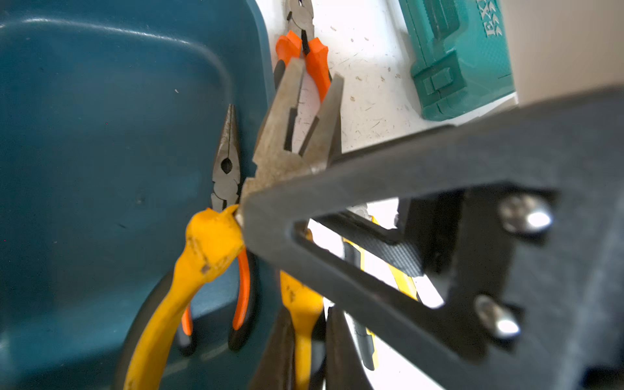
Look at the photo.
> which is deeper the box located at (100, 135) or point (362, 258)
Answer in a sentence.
Comparing point (362, 258) and the box located at (100, 135), the more distant object is point (362, 258).
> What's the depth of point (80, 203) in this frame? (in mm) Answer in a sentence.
Point (80, 203) sits 134 millimeters from the camera.
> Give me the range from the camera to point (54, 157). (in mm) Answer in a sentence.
In this image, the depth of point (54, 157) is roughly 131 millimeters.
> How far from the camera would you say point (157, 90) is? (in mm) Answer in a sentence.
Point (157, 90) is at a depth of 155 millimeters.
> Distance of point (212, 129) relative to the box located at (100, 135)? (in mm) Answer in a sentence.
The vector from the box located at (100, 135) to point (212, 129) has a length of 66 millimeters.
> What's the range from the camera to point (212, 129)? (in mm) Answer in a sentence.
Along the camera's viewing axis, point (212, 129) is 167 millimeters out.
